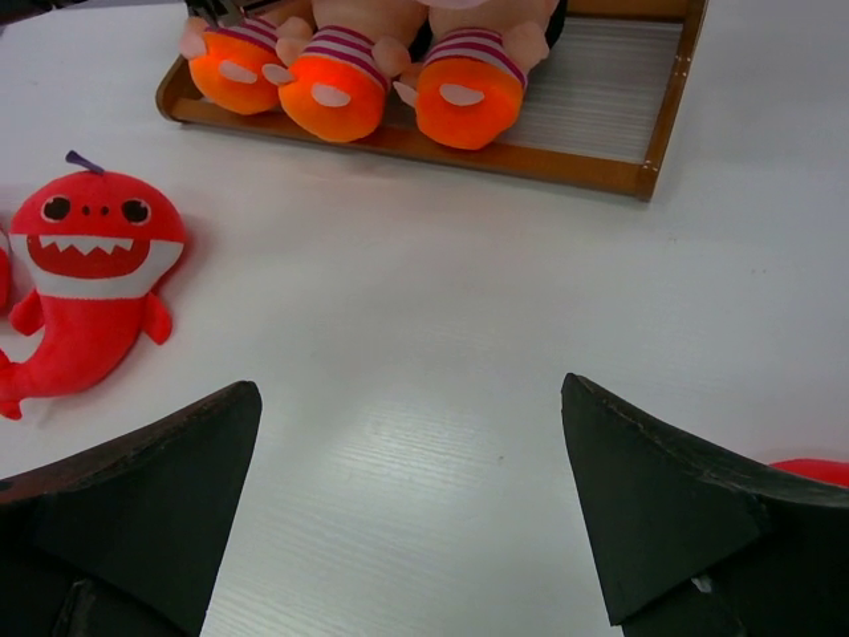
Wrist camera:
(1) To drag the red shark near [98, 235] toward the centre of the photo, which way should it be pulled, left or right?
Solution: right
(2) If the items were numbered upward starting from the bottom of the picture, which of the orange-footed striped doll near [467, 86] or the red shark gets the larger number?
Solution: the orange-footed striped doll
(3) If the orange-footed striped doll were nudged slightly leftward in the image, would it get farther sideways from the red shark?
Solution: no
